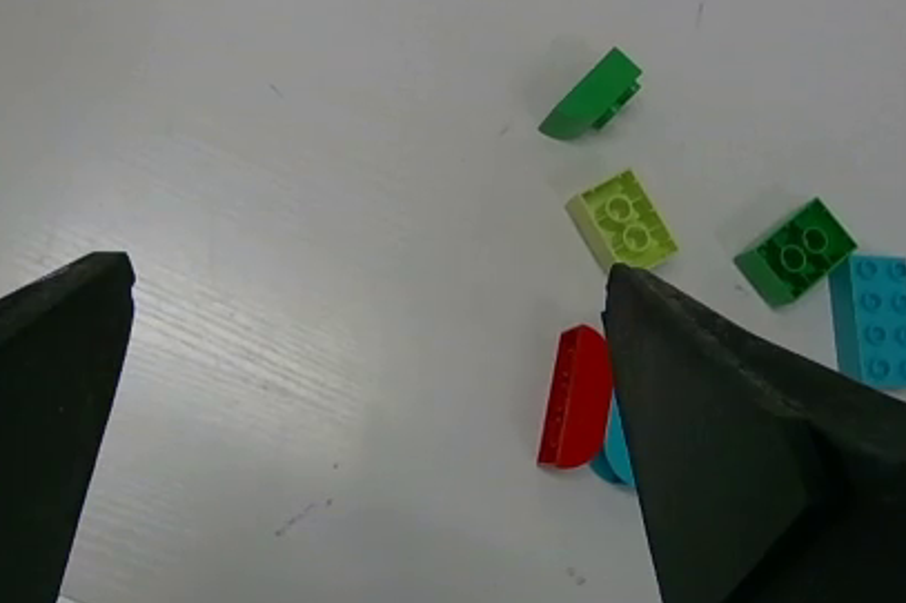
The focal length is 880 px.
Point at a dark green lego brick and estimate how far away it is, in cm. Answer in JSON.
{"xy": [613, 81], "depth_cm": 42.5}
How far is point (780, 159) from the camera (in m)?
0.459
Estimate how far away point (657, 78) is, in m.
0.464
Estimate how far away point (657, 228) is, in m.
0.420
